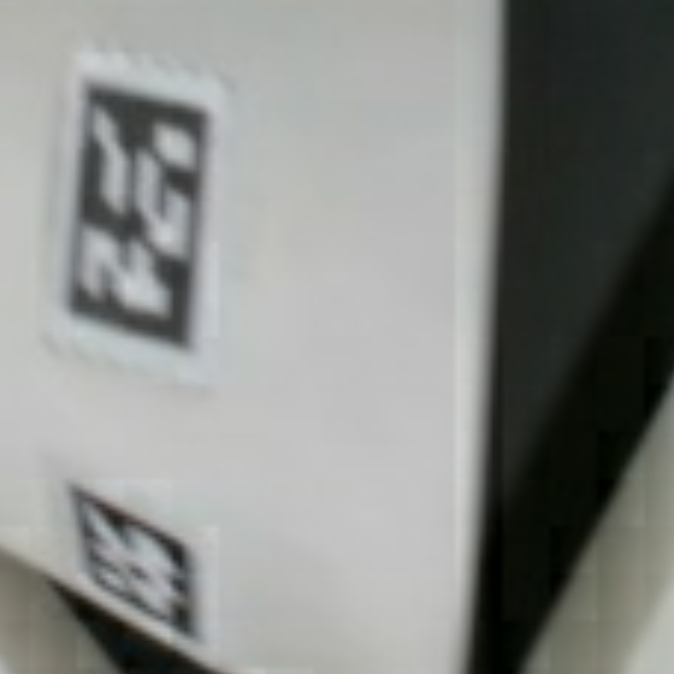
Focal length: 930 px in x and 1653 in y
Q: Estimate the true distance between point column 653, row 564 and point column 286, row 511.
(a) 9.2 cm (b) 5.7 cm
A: a
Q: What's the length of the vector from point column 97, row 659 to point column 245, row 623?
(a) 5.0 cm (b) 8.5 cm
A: b
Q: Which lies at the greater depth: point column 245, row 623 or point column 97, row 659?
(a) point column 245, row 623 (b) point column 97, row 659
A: b
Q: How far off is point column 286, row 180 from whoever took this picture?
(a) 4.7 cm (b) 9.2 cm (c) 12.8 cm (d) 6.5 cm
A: c
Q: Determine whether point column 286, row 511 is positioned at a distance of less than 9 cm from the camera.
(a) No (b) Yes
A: a
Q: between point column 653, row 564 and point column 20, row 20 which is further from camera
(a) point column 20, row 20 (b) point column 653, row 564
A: b
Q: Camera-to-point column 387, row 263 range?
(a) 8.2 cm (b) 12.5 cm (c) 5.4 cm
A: b
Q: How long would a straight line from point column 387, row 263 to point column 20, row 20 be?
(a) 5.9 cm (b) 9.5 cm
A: a
